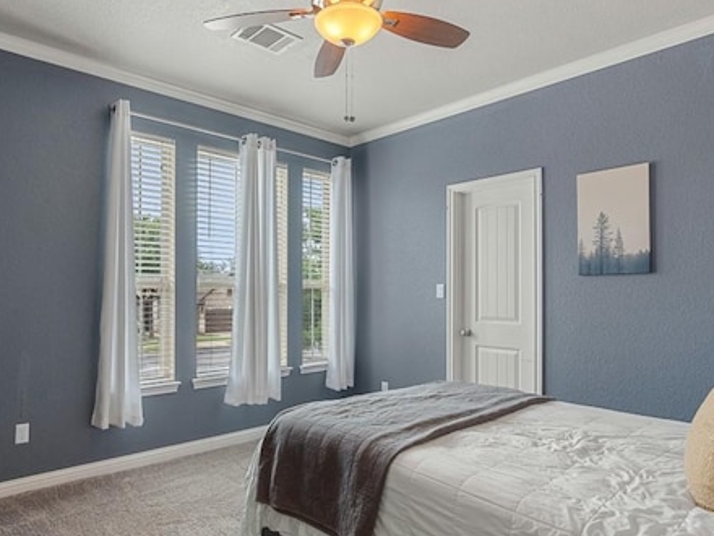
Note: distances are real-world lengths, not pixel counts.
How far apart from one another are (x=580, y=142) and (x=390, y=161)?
163cm

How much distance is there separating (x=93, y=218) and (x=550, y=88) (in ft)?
10.7

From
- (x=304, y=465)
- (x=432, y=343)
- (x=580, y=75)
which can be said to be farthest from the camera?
(x=432, y=343)

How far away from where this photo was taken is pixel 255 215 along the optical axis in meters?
4.02

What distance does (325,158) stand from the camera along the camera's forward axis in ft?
16.0

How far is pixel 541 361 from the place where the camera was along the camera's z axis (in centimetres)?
380

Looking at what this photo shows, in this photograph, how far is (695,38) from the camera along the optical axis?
3.23 meters

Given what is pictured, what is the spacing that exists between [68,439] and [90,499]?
48 centimetres

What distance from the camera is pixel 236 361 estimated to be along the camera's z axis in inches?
153

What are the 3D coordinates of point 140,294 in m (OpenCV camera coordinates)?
(-1.56, 0.19, 3.50)

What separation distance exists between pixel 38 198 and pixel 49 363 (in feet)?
3.41

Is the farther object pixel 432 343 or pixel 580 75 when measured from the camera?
pixel 432 343

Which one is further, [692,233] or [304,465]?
[692,233]

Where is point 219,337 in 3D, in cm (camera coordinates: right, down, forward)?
(-111, 55, 396)

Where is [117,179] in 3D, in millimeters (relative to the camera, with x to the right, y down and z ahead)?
(-1593, -588, 3248)

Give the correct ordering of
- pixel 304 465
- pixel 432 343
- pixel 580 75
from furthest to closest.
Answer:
pixel 432 343, pixel 580 75, pixel 304 465

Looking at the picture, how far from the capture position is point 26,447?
9.44 ft

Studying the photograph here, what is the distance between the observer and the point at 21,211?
2933 millimetres

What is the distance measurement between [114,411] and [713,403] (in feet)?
10.2

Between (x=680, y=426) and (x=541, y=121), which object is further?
(x=541, y=121)

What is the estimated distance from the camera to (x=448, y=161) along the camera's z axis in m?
4.39

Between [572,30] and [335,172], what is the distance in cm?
221

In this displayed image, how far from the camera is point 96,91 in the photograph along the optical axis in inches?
130
